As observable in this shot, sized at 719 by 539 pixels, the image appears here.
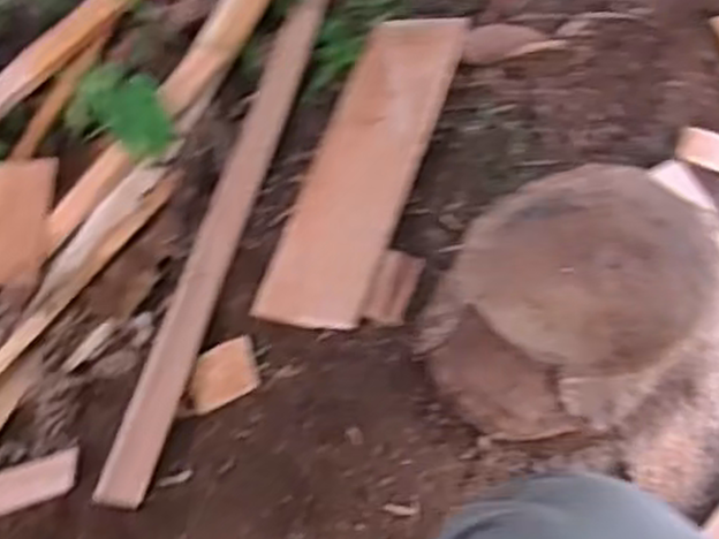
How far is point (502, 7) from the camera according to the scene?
1.012 m

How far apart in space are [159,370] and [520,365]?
34.4 centimetres

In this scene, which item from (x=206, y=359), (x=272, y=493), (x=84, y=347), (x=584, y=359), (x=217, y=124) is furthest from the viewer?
(x=217, y=124)

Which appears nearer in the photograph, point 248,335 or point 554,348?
point 554,348

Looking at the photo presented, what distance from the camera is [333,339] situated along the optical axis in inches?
33.10

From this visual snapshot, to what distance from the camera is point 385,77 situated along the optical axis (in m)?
0.983

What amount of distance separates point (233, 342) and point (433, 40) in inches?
15.93

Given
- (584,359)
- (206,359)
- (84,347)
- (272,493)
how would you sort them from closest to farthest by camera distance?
1. (584,359)
2. (272,493)
3. (206,359)
4. (84,347)

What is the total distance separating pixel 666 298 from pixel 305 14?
0.632 metres

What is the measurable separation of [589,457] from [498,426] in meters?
0.097

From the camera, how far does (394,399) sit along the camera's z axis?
2.596 ft

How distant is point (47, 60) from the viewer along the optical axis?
1.178m

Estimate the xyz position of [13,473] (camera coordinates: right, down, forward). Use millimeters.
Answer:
(-333, 197, 875)

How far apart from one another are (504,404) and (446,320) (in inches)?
3.22

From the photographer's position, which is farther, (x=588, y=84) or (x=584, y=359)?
(x=588, y=84)

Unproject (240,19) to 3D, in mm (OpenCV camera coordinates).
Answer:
(-148, -310, 1126)

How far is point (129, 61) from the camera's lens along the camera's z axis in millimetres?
1160

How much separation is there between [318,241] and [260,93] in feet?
0.886

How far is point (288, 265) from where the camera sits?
34.43 inches

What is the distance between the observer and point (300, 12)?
1.122 m

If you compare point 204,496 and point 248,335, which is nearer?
point 204,496

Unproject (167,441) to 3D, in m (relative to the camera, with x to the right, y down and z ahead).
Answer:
(-0.172, 0.154, 0.815)

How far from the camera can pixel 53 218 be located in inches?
40.69
